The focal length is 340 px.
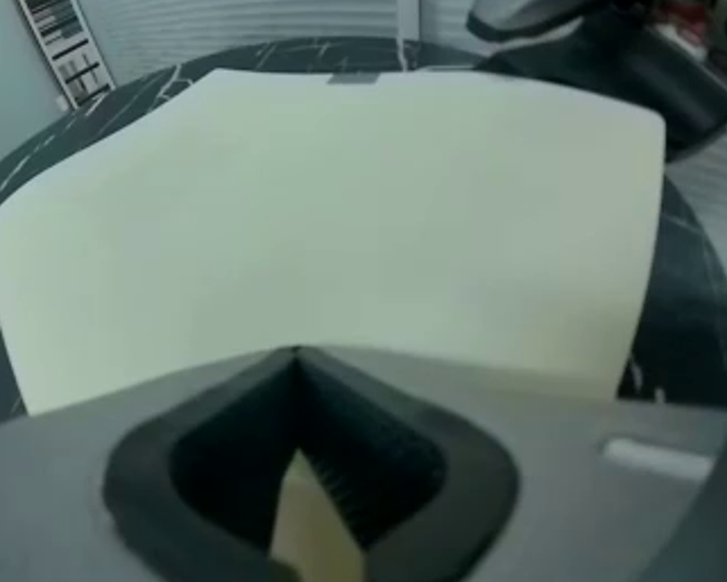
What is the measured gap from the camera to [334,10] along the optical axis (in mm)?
431

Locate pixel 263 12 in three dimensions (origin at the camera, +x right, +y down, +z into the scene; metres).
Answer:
(-0.166, -0.509, 0.472)

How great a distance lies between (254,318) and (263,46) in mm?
519

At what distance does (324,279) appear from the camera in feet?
0.45

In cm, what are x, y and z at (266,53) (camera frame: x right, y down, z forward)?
(-13.9, -36.2, 42.3)

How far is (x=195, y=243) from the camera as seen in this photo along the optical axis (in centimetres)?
14.2

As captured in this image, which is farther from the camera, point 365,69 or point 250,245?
point 365,69

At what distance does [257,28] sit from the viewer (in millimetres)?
504

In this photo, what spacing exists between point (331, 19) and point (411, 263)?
1.747 feet

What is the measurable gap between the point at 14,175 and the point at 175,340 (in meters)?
0.43

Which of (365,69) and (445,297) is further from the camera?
(365,69)

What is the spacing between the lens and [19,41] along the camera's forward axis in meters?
0.83

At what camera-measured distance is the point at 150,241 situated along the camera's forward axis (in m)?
0.14

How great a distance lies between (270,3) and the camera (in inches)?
17.73

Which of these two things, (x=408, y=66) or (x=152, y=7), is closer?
(x=408, y=66)

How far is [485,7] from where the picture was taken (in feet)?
0.34

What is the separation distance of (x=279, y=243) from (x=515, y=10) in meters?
0.13

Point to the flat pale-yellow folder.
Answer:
[338, 241]
